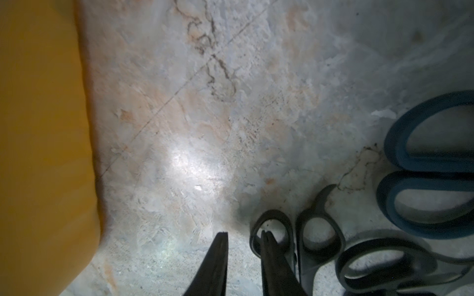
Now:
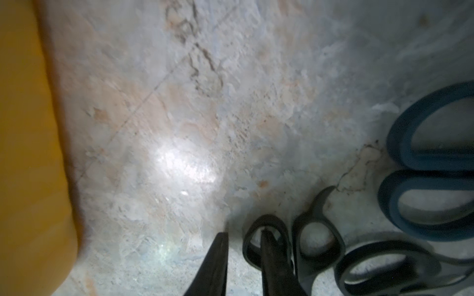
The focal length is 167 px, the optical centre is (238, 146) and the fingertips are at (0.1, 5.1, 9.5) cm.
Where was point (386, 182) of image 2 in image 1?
[384, 182]
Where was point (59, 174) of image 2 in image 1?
[87, 168]
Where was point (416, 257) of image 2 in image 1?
[414, 254]
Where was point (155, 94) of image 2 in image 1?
[175, 98]
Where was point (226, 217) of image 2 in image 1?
[235, 211]
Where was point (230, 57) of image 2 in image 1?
[243, 67]
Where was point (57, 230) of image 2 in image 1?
[83, 220]
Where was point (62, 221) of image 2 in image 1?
[87, 211]
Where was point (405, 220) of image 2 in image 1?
[402, 218]
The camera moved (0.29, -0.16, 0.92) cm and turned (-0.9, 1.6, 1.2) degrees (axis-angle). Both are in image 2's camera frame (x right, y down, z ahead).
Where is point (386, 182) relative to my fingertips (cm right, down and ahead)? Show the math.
In image 1: (384, 182)
Lens distortion: small
With the camera's turn undone = (384, 182) rotated by (0.9, -1.6, -1.2) degrees = (376, 176)
Shift in x = 376 - 386 = -10 px
Pixels from centre = 376 - 238 = 138 px
Depth = (focal length * move right - pixels from centre * move ahead) / shift = (167 * 0.29 - 138 * 0.92) / (-10) = (48.43 - 126.96) / (-10) = -78.53 / (-10) = 7.9 cm
Right of the camera = (x - centre x) * depth / focal length = (386 - 238) * 7.9 / 167 = 7.0 cm
Down from the camera = (y - centre y) * depth / focal length = (182 - 146) * 7.9 / 167 = 1.7 cm
From the fingertips = (right, down, depth) - fingertips = (7.0, 1.7, 7.9) - (0.1, 5.1, 9.5) = (6.9, -3.4, -1.6) cm
Is that point where the fingertips would close? no
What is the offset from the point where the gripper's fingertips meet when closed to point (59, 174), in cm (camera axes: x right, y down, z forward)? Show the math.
In image 1: (87, 168)
Lens distortion: small
With the camera's turn undone = (87, 168) rotated by (0.9, -1.6, -1.2) degrees = (79, 169)
Shift in x = 79 - 59 = 20 px
Pixels from centre = 79 - 238 = -159 px
Depth = (focal length * move right - pixels from centre * move ahead) / shift = (167 * 0.29 - (-159) * 0.92) / 20 = (48.43 - (-146.28)) / 20 = 194.71 / 20 = 9.7 cm
Right of the camera ≈ -10.5 cm
Down from the camera ≈ 1.5 cm
From the fingertips = (right, down, depth) - fingertips = (-10.5, 1.5, 9.7) - (0.1, 5.1, 9.5) = (-10.6, -3.6, 0.2) cm
Is that point where the fingertips would close? no
